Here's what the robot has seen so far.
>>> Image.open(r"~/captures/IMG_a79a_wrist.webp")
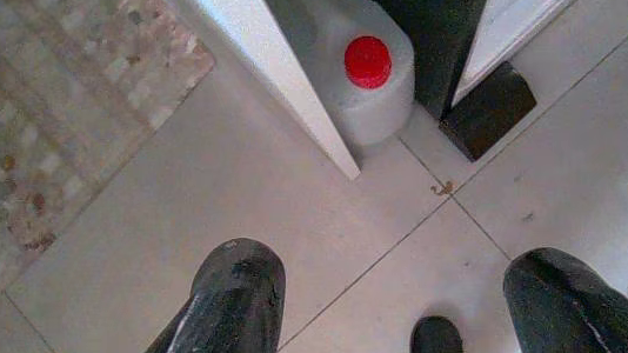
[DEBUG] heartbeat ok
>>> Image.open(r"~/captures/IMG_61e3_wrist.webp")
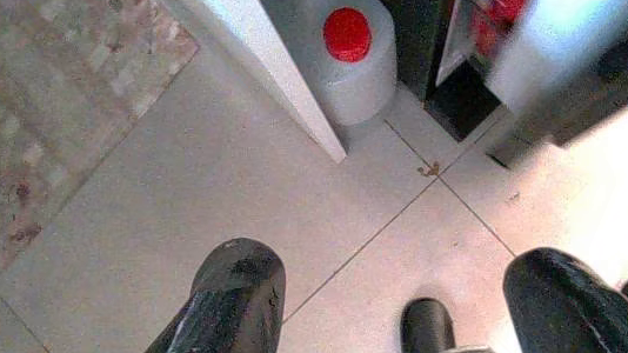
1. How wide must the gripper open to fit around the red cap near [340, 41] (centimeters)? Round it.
4
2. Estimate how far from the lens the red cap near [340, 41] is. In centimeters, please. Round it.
45
